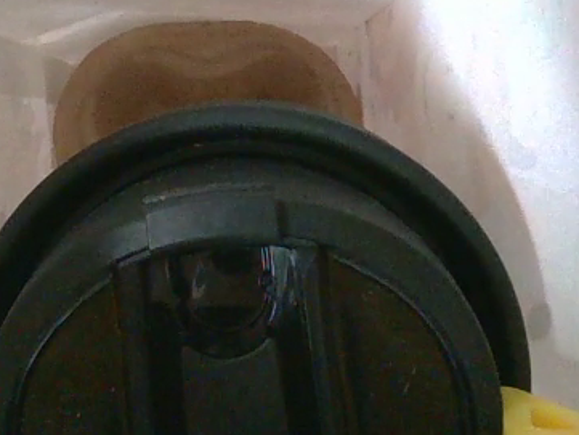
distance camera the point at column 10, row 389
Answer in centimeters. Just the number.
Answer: 7.5
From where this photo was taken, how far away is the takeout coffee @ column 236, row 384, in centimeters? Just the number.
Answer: 7.8
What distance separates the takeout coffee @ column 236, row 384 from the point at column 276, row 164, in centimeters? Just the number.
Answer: 3.1
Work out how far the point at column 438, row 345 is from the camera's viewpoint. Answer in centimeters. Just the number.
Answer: 8.0
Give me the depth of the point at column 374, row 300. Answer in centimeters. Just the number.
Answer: 7.9
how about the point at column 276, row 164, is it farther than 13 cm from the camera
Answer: No.
